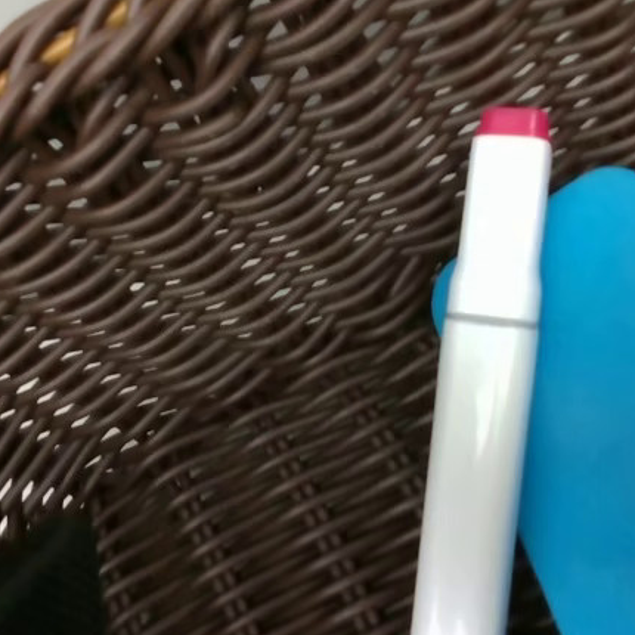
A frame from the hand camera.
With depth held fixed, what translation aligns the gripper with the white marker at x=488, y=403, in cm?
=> 1.9 centimeters to the right; 0.5 centimeters up.
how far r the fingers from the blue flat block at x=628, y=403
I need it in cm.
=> 5.1 centimeters.
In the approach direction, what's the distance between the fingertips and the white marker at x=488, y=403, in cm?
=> 2.8 centimeters.
